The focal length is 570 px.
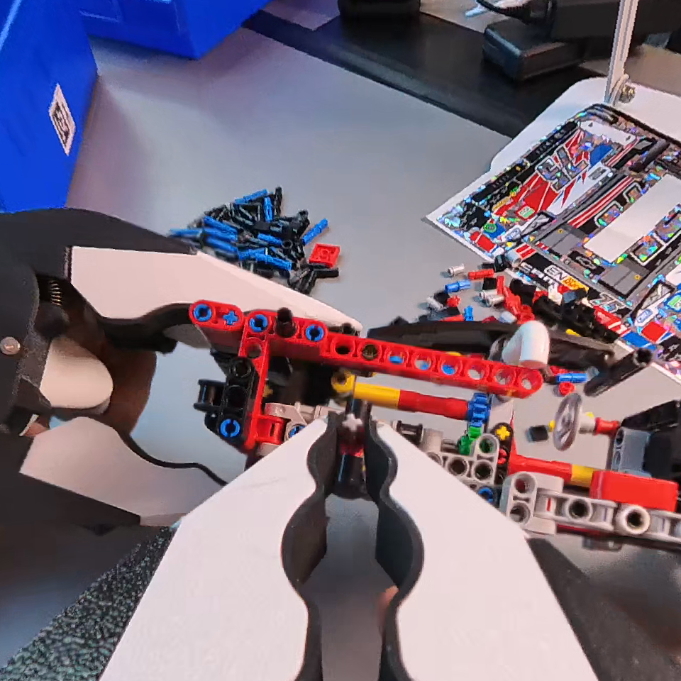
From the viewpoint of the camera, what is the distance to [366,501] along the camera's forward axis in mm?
269

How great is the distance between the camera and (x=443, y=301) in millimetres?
354

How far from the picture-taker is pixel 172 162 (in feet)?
1.577

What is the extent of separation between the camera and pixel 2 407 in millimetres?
183

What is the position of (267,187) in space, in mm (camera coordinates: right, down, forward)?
(-51, -101, 450)

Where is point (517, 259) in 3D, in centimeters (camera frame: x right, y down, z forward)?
(11.0, -4.4, 37.0)

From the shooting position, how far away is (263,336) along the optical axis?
0.550 ft

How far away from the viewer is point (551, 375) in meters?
0.269

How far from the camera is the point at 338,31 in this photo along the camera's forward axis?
0.603 m

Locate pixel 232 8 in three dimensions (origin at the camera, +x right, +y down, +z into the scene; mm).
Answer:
(-95, -281, 603)

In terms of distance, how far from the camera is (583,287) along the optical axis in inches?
13.97

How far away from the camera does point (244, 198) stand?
0.437 m
